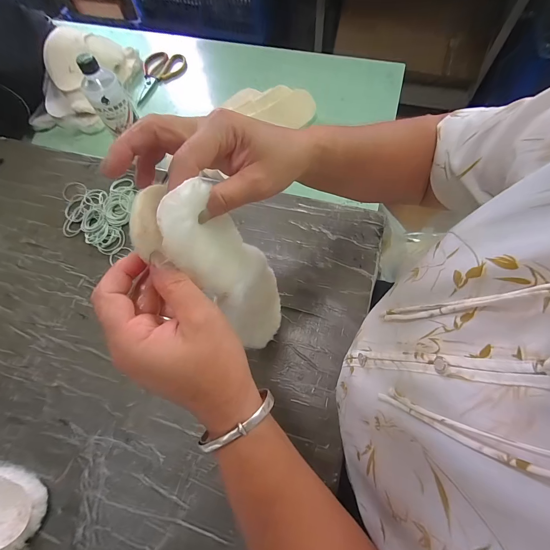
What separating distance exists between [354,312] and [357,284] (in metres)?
0.045

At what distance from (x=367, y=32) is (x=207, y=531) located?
63.43 inches

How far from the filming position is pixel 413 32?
1.177 meters

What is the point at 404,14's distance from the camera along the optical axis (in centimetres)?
111.2

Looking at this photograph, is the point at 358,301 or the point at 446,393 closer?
the point at 446,393

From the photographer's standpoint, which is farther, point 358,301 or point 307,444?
point 358,301

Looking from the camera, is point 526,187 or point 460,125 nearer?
point 526,187

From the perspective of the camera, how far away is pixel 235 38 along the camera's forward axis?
1410 millimetres

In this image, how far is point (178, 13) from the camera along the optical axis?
133.2 cm

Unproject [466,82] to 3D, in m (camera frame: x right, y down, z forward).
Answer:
(0.874, -0.877, 1.320)

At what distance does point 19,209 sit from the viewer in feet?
1.776

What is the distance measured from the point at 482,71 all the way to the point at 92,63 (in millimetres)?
1567

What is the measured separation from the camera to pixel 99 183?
1.793 ft

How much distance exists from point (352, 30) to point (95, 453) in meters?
1.576

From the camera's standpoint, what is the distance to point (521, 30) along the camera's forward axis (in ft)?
3.548

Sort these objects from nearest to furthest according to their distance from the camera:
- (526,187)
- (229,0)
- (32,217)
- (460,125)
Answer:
(526,187)
(460,125)
(32,217)
(229,0)

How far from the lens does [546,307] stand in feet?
0.613

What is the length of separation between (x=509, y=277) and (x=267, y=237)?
13.32 inches

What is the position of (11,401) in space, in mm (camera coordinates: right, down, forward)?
(-384, 185, 422)

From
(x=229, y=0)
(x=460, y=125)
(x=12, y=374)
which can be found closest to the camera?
(x=460, y=125)

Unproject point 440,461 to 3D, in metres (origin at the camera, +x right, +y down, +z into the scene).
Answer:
(0.111, 0.125, 0.194)

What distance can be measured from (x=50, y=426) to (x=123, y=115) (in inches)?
20.79

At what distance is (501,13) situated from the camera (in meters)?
1.084
